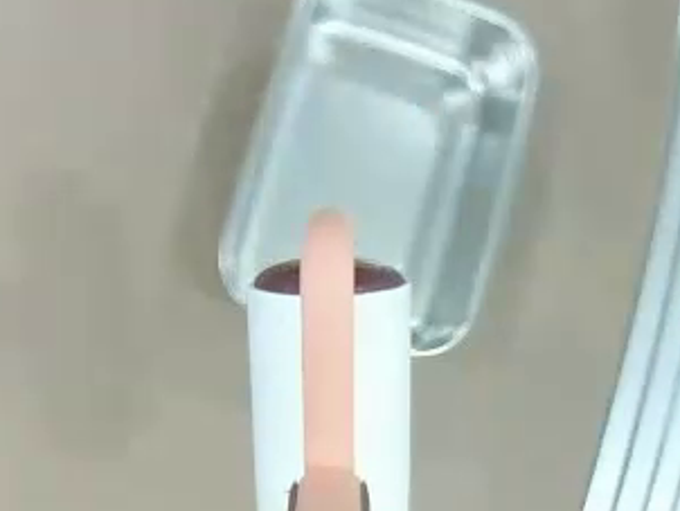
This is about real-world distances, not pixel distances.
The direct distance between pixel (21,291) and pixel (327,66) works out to 20 centimeters.
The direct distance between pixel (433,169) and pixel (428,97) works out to 4 centimeters.
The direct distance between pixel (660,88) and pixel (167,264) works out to 33 centimeters.
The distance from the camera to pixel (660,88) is 50 centimeters.
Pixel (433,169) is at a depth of 46 centimeters.
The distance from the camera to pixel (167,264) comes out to 42 centimeters.
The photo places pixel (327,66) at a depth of 45 centimeters.
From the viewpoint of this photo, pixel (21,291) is 41 centimeters away.
